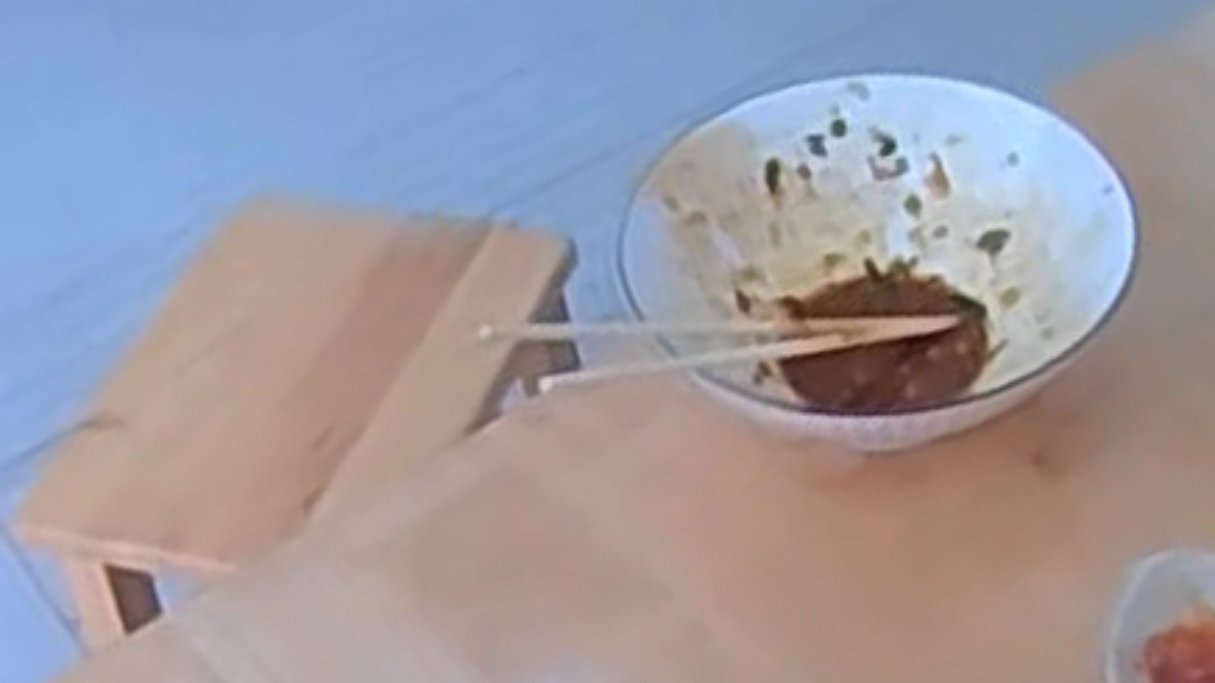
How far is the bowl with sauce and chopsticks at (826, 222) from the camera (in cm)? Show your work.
Edges: (616, 261), (1137, 261)
True size: about 21.2 cm
Size in pixels = 1137 - 616 = 521 px
Focal length: about 2000 px
Distance = focal length * true size / size in pixels = 2000 * 21.2 / 521 = 81.4 cm
